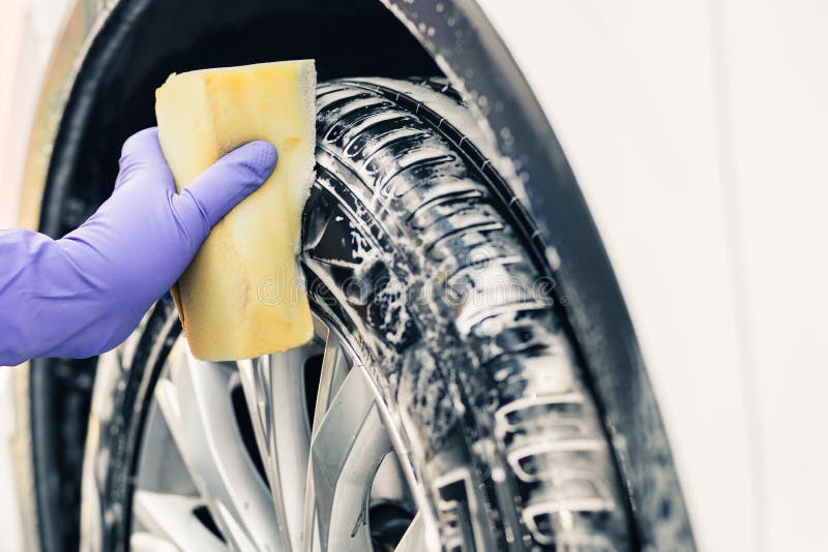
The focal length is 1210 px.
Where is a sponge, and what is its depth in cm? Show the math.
Pixel: (261, 225)
Opposite edges: (242, 66), (246, 358)
Size in pixels = sqrt((246 - 242)**2 + (358 - 66)**2) = 292 px
True size ~ 18.0 cm
Distance from the camera = focal length * true size / size in pixels = 1210 * 18.0 / 292 = 74.6 cm
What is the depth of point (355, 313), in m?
0.71
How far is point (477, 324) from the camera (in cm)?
63.4
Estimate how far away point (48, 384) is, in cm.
94.0
